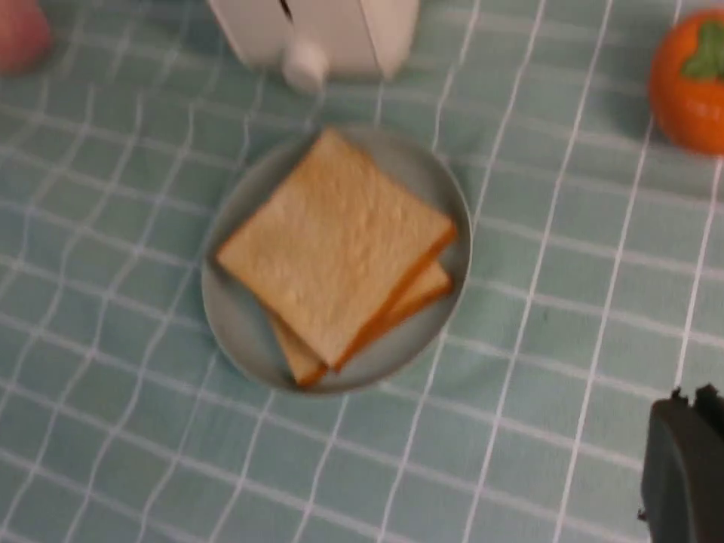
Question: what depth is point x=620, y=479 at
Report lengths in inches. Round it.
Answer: Depth: 14 inches.

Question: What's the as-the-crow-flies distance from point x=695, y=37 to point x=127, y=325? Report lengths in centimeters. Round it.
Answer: approx 43 centimeters

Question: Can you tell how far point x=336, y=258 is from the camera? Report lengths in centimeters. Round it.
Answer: That's 45 centimeters.

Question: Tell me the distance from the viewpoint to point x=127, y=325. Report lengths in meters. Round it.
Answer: About 0.52 meters from the camera.

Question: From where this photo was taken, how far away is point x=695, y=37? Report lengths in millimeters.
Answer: Depth: 410 millimeters.

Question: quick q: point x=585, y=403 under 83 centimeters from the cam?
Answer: yes

